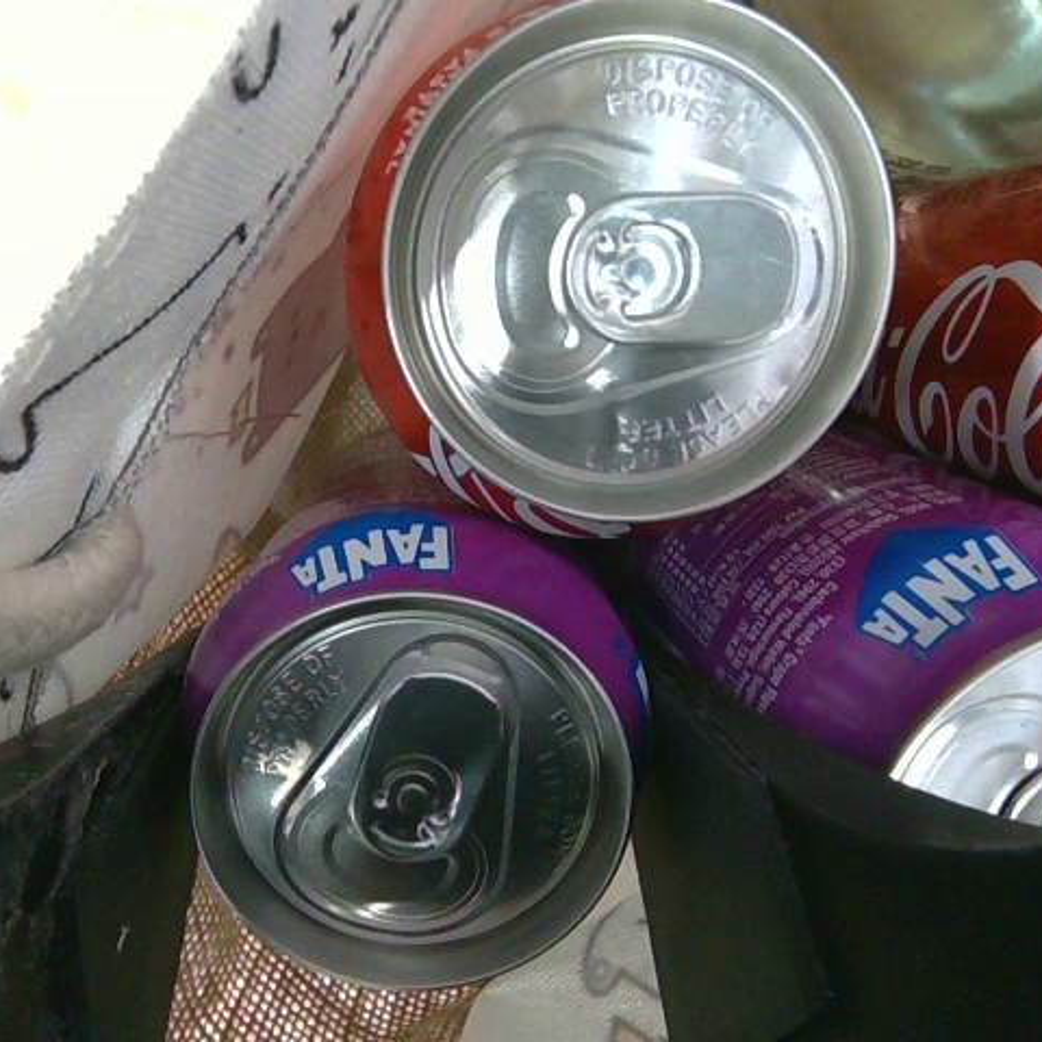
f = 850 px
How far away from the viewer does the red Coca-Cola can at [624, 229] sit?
I'd estimate 0.087 m.
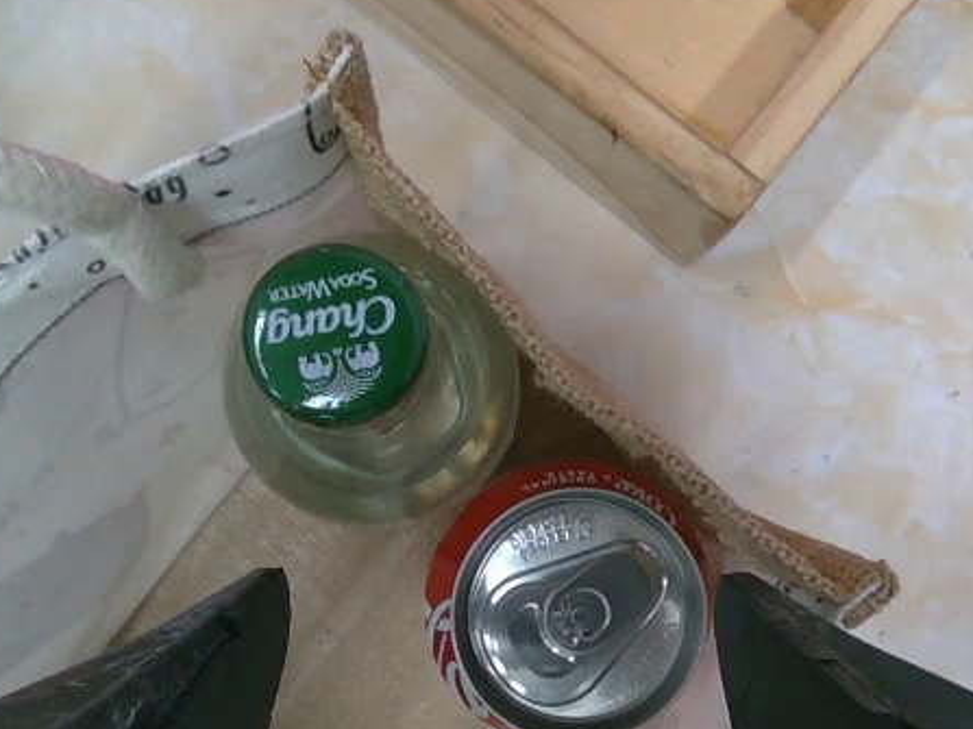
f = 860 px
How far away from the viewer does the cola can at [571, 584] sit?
I'd estimate 0.176 m.
